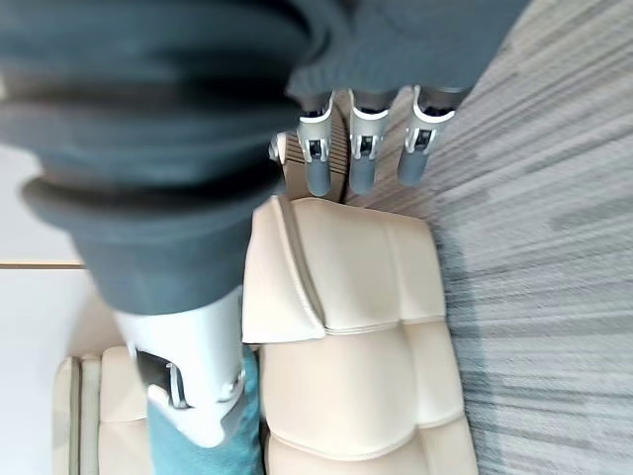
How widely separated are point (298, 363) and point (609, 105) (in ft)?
2.326

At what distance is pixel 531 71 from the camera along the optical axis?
0.630m

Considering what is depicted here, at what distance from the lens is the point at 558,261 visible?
590 mm

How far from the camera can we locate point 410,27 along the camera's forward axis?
0.206ft

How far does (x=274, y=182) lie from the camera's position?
7.5 cm

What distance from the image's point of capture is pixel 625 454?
0.504m

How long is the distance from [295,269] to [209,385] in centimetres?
35.5

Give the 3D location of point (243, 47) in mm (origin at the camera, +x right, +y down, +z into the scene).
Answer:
(-9, -31, 49)

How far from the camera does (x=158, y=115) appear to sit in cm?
4.5

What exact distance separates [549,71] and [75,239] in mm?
829

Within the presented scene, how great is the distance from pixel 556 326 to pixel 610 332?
0.077 meters

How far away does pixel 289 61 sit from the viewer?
6.1 centimetres

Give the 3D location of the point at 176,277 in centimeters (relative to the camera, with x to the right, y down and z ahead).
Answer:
(-2.7, 0.6, 6.7)

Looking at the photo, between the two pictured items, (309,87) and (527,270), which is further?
(527,270)

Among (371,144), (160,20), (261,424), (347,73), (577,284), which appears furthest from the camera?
(261,424)

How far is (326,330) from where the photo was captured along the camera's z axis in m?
0.503

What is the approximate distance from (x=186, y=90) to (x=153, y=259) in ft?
0.107

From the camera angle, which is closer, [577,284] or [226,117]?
[226,117]

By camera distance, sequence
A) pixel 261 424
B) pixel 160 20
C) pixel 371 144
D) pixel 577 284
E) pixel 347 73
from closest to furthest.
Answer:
pixel 160 20, pixel 347 73, pixel 371 144, pixel 577 284, pixel 261 424

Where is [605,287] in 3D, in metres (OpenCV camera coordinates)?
(0.522, 0.061, 0.535)

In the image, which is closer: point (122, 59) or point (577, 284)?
point (122, 59)

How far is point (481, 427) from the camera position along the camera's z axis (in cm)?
68.9

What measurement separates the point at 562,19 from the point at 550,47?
0.050 metres
